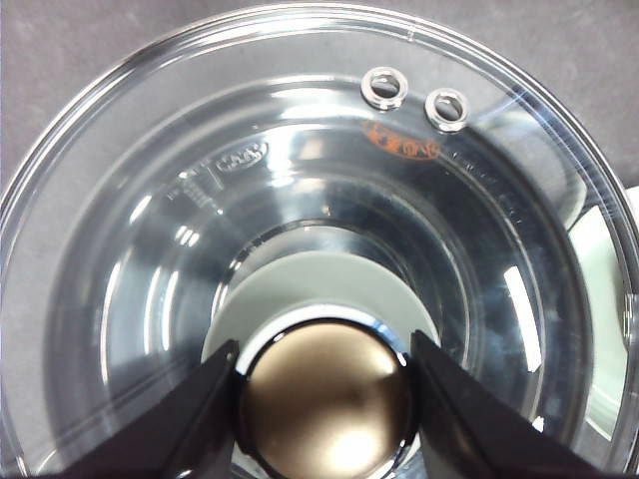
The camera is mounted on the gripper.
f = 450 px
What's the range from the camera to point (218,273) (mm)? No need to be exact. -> I'd say 273 millimeters.
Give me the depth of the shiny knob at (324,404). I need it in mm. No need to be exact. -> 105 millimeters.
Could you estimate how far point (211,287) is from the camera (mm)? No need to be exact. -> I'd say 272 millimeters.
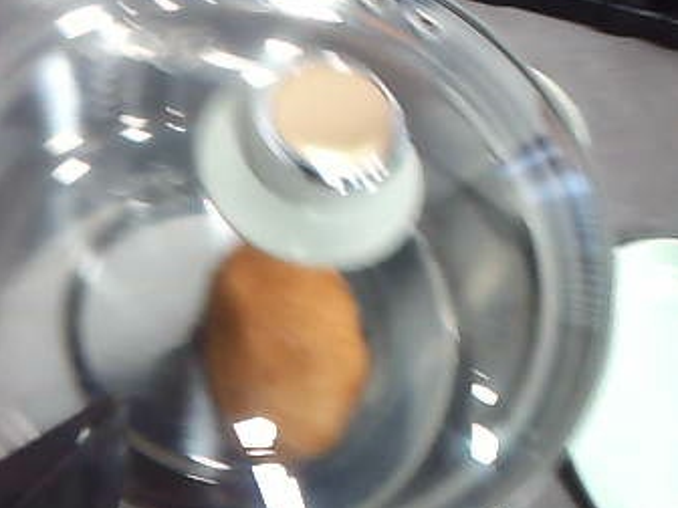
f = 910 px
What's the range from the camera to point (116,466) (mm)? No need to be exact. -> I'd say 127 millimeters.
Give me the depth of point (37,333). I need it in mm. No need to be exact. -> 383 millimeters.
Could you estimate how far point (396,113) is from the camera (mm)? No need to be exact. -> I'd say 278 millimeters.
